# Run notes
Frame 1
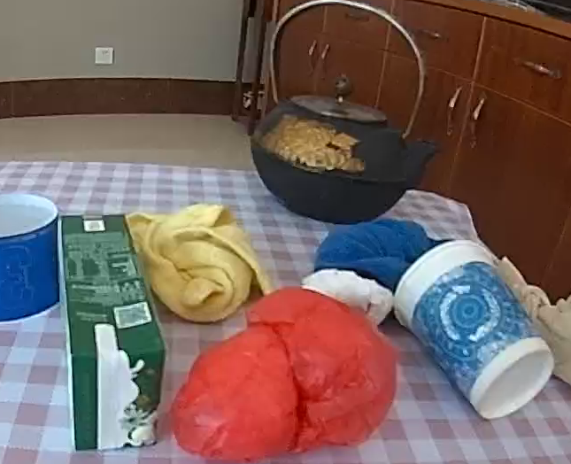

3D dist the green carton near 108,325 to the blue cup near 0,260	0.105 m
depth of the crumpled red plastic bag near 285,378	0.212 m
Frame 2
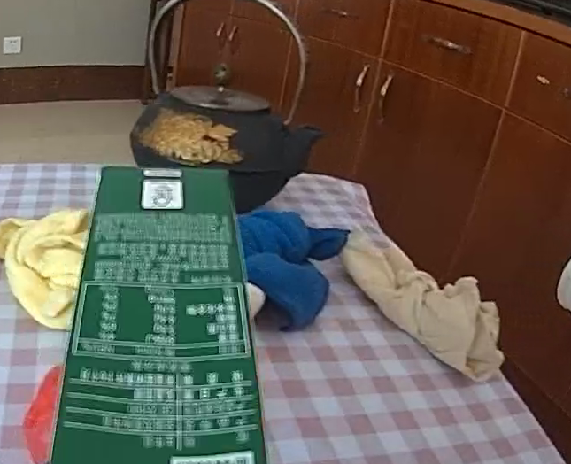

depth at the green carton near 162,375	0.094 m
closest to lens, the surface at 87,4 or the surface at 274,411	the surface at 274,411
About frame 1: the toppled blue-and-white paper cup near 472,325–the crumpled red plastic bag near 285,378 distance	0.118 m
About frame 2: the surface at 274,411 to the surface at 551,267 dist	0.890 m
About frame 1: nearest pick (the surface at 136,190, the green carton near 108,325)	the green carton near 108,325
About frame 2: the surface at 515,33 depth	0.994 m
